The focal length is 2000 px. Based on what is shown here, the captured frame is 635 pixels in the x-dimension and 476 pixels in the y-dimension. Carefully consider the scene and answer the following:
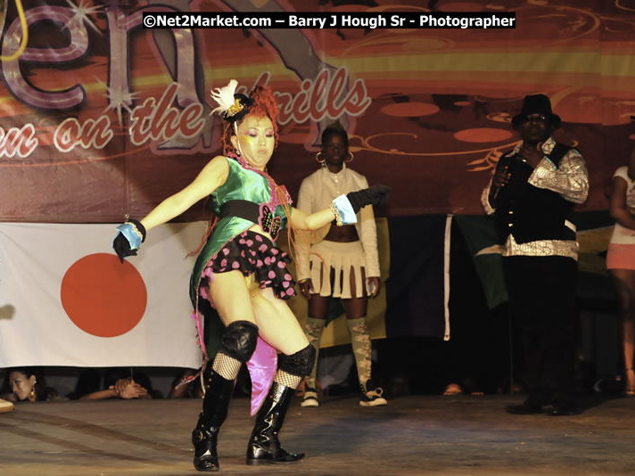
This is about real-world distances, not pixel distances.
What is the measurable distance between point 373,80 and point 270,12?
0.89m

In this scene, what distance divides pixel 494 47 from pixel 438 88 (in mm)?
507

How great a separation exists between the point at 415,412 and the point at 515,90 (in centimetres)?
318

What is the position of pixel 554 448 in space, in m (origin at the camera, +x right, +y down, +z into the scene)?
(1.07, 0.96, 9.05)

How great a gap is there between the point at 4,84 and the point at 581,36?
163 inches

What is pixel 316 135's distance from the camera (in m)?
14.4

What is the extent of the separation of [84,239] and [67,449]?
4.61 meters

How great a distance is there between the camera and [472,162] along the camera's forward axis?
47.4 ft

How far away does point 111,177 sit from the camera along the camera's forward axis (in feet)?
46.8

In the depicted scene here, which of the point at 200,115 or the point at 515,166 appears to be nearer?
the point at 515,166

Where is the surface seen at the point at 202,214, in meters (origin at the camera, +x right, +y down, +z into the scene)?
(-0.83, -0.17, 14.46)

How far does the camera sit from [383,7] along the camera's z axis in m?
14.5

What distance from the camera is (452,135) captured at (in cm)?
1443

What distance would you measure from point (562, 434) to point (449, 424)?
1037 mm

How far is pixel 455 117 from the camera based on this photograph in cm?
1442

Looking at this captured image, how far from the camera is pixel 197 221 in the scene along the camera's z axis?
14.0m

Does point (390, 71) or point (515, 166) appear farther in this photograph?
point (390, 71)

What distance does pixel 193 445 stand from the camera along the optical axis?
873 centimetres

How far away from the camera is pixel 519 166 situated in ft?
38.9

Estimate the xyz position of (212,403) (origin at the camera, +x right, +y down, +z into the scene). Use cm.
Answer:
(-44, 69, 830)
